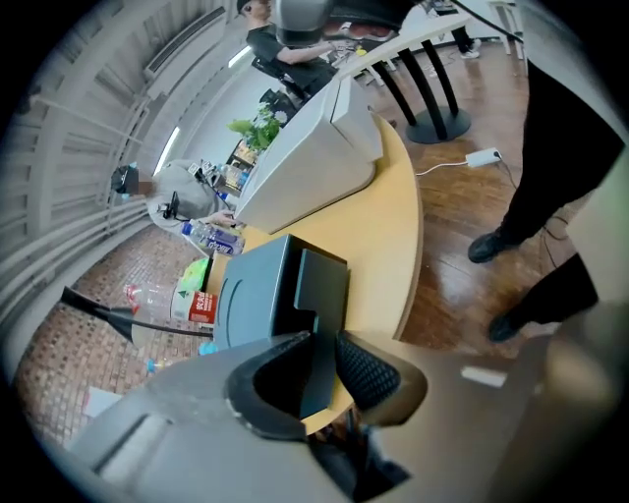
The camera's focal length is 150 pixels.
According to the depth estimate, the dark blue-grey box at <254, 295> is 4.8in from the camera.
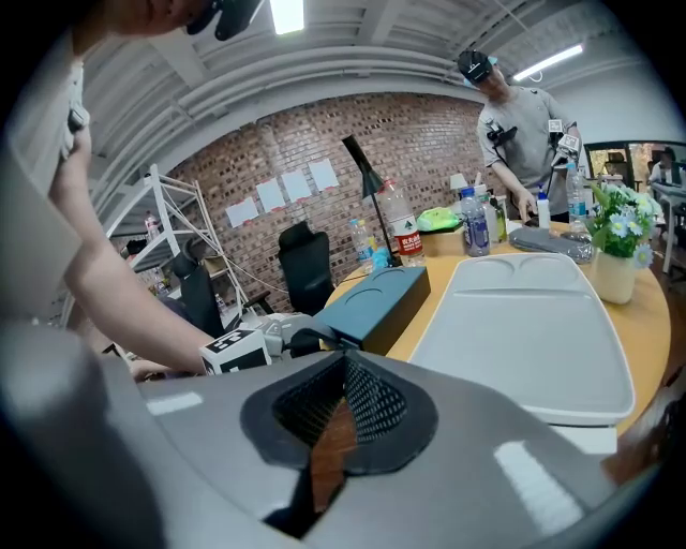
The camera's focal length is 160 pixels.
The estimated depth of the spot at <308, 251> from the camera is 50.3in.
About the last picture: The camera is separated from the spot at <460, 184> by 64.4in.
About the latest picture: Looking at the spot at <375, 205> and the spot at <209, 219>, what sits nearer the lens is the spot at <375, 205>.
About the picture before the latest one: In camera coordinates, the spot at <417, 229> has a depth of 4.0in.
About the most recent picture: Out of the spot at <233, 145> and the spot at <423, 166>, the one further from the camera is the spot at <423, 166>.
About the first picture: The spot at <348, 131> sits 4.3in from the camera.
